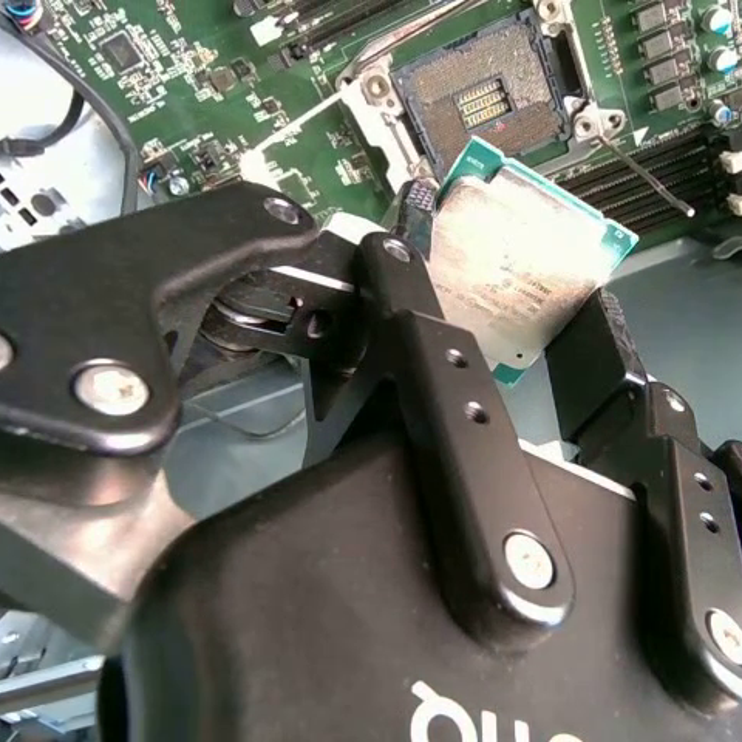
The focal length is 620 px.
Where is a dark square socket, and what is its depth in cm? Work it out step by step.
Position in the image: (481, 102)
Endpoints: (414, 126), (552, 71)
Size in the image = √((552 − 414)² + (126 − 71)²) = 149 px
Real size ≈ 5.9 cm
Depth = focal length × real size ÷ size in the image = 620 × 5.9 ÷ 149 = 24.6 cm
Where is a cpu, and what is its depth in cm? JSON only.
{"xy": [518, 263], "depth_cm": 14.8}
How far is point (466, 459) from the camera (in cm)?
7.4
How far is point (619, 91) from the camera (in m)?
0.249
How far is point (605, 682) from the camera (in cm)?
6.7
